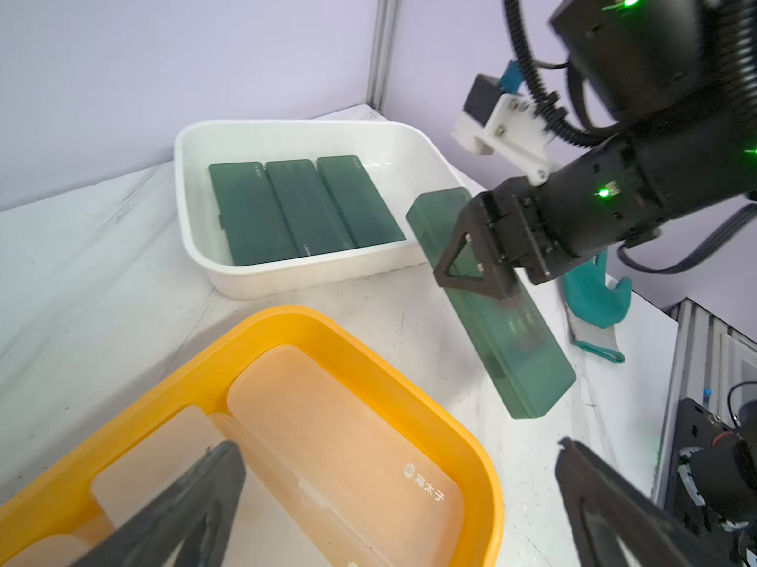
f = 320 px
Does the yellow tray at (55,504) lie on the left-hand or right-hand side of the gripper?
left

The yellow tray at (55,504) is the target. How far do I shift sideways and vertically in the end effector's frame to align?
0.210 m left, then 0.111 m down

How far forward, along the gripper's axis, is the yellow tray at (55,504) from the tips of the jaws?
0.050 m

